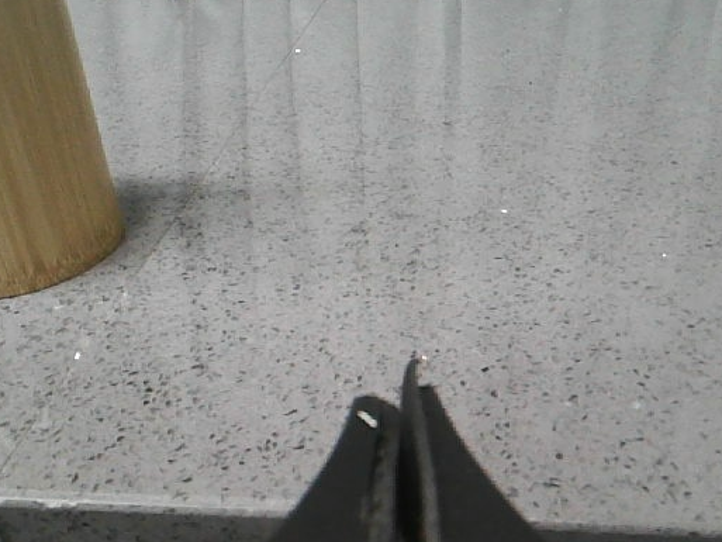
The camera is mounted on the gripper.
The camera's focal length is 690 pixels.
Q1. From the camera, how far is the bamboo holder at (9,120)? In cm, please. Number only.
A1. 23.8

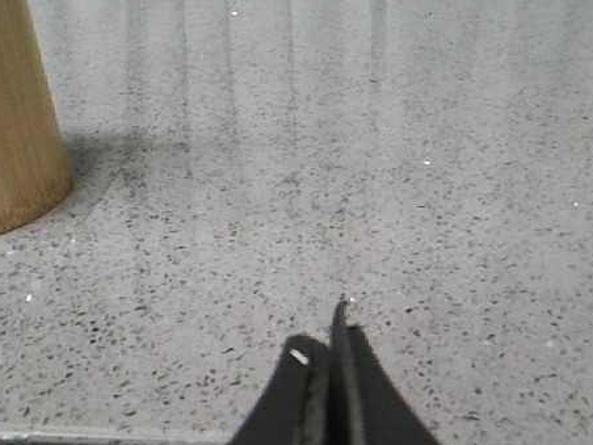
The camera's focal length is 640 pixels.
Q2. From the camera, how far is point (33,124)? In cm, please. Number only.
A2. 26.7

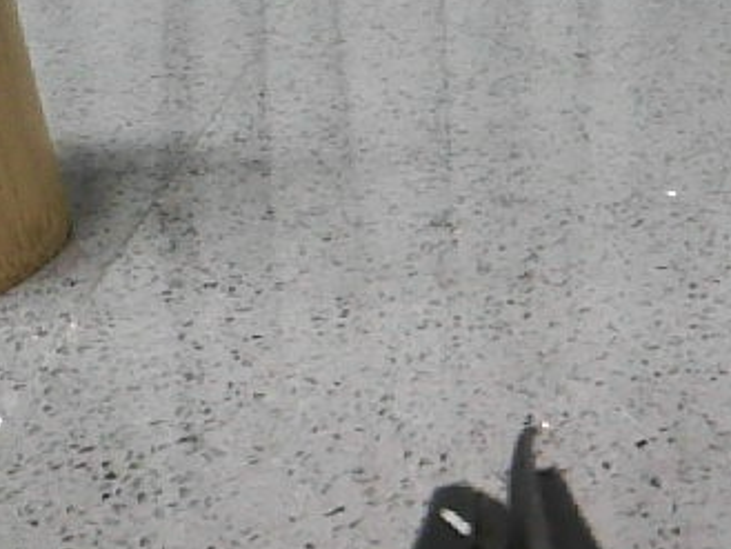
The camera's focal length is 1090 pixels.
Q3. From the camera, how far is point (481,507)? In cm, please. Number only.
A3. 10.5

